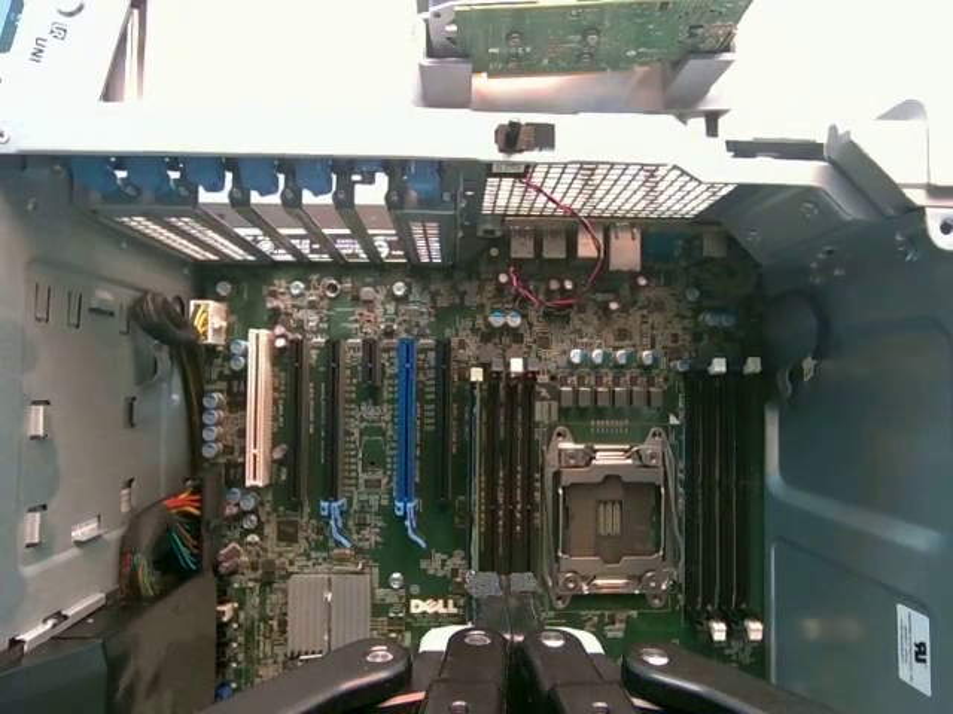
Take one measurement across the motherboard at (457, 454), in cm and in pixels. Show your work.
Physical size ≈ 32.2 cm
Endpoints: (210, 462), (763, 446)
Size in the image = √((763 − 210)² + (462 − 446)²) = 553 px
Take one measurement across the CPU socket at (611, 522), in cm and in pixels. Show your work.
Physical size ≈ 8.4 cm
Endpoints: (611, 445), (611, 592)
Size in the image = 592 − 445 = 147 px
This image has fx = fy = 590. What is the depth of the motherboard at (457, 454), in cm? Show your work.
Distance from the camera = focal length × physical size / size in the image = 590 × 32.2 / 553 = 34.4 cm
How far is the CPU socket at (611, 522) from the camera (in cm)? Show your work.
Distance from the camera = focal length × physical size / size in the image = 590 × 8.4 / 147 = 33.7 cm
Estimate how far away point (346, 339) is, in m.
0.339
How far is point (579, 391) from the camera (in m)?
0.337
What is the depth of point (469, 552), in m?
0.336
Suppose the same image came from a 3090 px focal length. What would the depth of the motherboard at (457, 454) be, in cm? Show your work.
Distance from the camera = focal length × physical size / size in the image = 3090 × 32.2 / 553 = 179.9 cm
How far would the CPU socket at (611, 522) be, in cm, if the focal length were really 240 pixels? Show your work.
Distance from the camera = focal length × physical size / size in the image = 240 × 8.4 / 147 = 13.7 cm
